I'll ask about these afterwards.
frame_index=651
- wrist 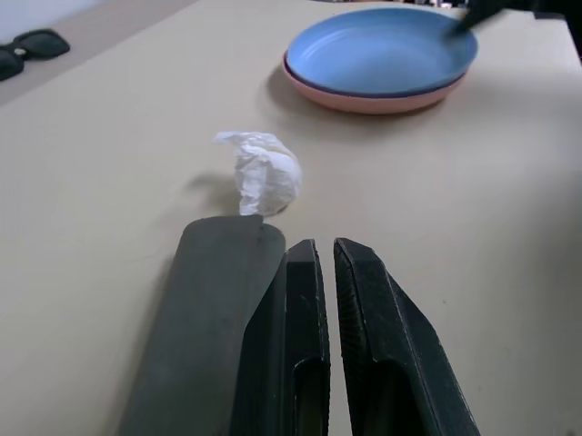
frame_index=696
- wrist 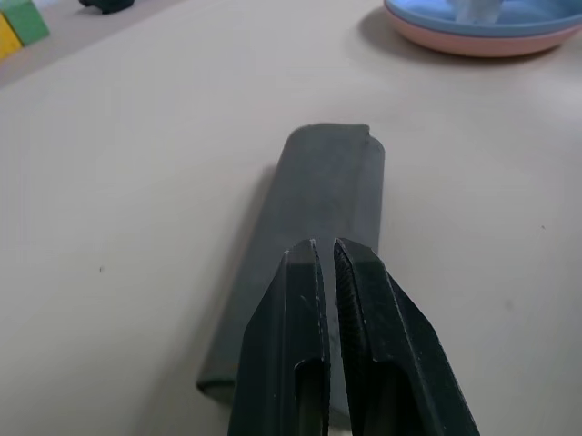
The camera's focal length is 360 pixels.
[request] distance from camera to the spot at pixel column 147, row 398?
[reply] Approximately 14.7 centimetres
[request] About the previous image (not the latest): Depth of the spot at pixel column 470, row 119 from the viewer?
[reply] Approximately 30.4 centimetres
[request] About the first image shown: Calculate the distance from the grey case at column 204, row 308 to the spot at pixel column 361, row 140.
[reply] Approximately 19.1 centimetres
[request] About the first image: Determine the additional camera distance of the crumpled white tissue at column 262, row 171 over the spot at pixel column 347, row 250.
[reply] Approximately 14.7 centimetres
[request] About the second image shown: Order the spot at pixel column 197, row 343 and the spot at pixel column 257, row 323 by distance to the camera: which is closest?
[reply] The spot at pixel column 257, row 323
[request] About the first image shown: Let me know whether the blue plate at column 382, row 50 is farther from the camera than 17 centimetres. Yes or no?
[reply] Yes
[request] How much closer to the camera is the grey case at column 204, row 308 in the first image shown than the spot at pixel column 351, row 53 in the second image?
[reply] 16.4 centimetres
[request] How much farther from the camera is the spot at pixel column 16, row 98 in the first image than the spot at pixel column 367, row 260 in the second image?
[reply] 33.3 centimetres
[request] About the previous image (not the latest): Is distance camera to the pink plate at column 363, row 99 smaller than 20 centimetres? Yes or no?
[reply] No
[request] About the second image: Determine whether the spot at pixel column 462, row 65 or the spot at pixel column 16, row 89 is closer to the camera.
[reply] The spot at pixel column 462, row 65
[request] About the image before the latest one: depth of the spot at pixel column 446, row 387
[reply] Approximately 5.6 centimetres
